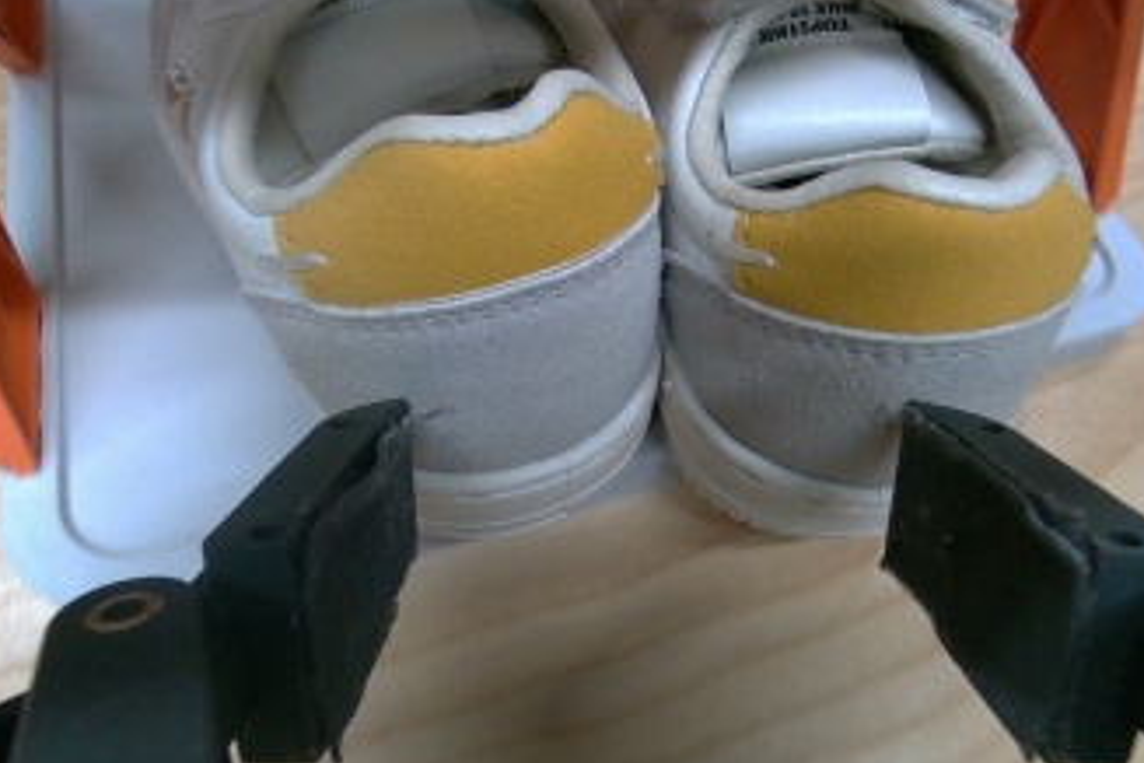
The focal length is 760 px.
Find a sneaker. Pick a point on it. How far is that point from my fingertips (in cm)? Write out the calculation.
Where the fingertips would meet: pixel (650, 453), depth: about 11.2 cm
Sneaker: pixel (407, 127), depth: about 7.8 cm
Ahead = object depth - fingertip depth = 7.8 - 11.2 = -3.4 cm
Right of the fingertips: about -2.8 cm
Down from the fingertips: about -3.5 cm
Total distance = sqrt(ahead^2 + right^2 + down^2) = sqrt((-3.4)^2 + (-2.8)^2 + (-3.5)^2) = 5.6 cm
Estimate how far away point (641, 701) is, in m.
0.13
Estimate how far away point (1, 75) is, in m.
0.19
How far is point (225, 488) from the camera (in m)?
0.14
